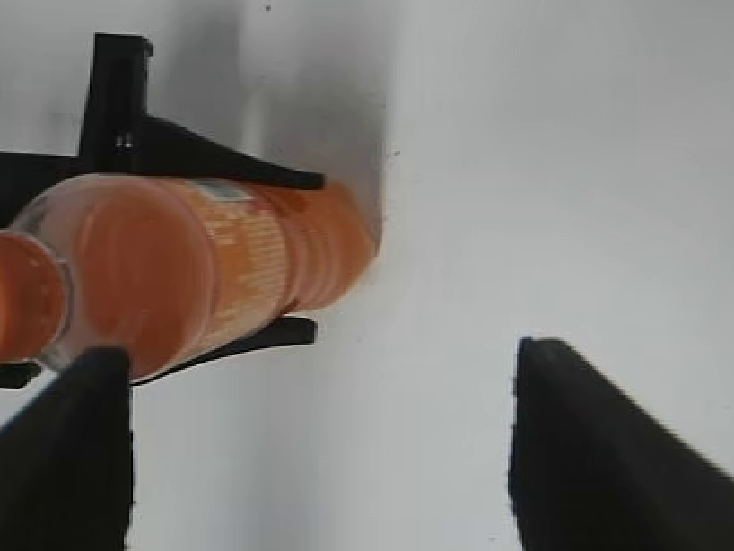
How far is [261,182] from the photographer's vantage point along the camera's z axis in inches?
12.79

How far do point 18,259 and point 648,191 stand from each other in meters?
0.261

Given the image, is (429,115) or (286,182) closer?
(286,182)

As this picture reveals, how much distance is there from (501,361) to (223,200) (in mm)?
171

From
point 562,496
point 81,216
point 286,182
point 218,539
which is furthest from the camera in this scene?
point 218,539

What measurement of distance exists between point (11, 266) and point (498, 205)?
0.239 m

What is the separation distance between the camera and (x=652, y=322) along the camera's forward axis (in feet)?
1.225

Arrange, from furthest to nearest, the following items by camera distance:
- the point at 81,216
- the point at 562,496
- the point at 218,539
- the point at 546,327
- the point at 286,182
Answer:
the point at 218,539
the point at 546,327
the point at 286,182
the point at 81,216
the point at 562,496

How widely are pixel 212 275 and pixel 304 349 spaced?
0.179 m

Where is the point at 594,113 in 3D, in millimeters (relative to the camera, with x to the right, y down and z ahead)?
(95, -68, 369)

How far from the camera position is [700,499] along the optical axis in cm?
8.3

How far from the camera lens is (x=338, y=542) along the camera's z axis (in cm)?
43.0

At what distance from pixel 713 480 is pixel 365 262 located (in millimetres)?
314

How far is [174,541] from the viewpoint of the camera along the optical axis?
45.8 cm

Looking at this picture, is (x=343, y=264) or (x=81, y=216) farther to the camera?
(x=343, y=264)

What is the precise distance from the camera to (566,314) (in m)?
0.383

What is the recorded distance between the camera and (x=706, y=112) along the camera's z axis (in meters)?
0.357

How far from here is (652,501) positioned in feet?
0.270

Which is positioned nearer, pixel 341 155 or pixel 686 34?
pixel 686 34

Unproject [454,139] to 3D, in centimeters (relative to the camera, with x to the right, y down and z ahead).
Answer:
(3.9, -6.0, 38.9)

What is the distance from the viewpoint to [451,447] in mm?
406

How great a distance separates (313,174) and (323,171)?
0.247 feet

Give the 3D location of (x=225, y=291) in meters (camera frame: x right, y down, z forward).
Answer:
(-0.041, 0.005, 0.254)
